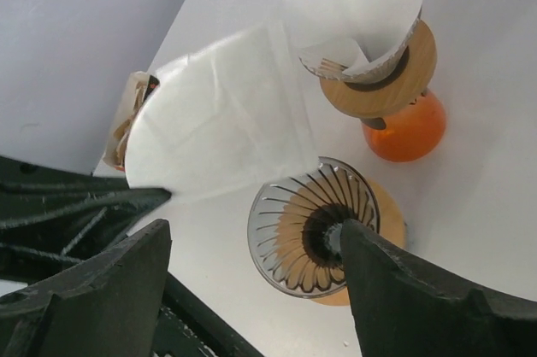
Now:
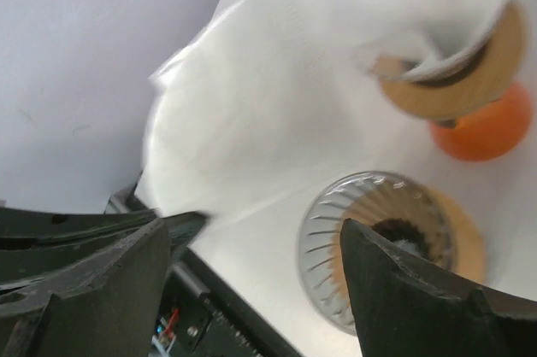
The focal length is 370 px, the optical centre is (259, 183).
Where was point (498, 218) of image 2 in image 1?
[419, 210]
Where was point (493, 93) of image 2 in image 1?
[412, 96]
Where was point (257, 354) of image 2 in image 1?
[204, 345]
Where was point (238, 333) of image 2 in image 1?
[185, 326]
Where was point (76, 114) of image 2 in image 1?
[25, 110]
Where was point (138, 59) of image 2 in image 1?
[94, 61]
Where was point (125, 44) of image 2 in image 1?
[81, 45]
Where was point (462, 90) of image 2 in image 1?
[388, 93]
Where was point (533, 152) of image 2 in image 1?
[446, 155]
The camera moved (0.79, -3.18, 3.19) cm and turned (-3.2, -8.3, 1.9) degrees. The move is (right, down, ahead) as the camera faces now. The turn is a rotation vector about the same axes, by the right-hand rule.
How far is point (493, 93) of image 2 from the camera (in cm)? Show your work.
Same point in image 1: (412, 96)
Lens distortion: small
Corrected for the turn = (412, 96) rotated by (3.2, 8.3, -1.9) degrees = (479, 60)
Disparity in y = 60 − 93 = -33 px
Pixels from centre = 60 − 183 = -123 px
Depth = (focal length × move down − pixels from centre × move ahead) / disparity = (370 × (-3.18) − (-123) × 3.19) / (-33) = (-1176.6 − (-392.37)) / (-33) = -784.23 / (-33) = 23.8 cm
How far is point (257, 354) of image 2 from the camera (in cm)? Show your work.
Same point in image 1: (204, 345)
Lens distortion: small
Corrected for the turn = (204, 345) rotated by (3.2, 8.3, -1.9) degrees = (263, 320)
Disparity in y = 320 − 354 = -34 px
Pixels from centre = 320 − 183 = 137 px
Depth = (focal length × move down − pixels from centre × move ahead) / disparity = (370 × (-3.18) − 137 × 3.19) / (-34) = (-1176.6 − 437.03) / (-34) = -1613.63 / (-34) = 47.5 cm
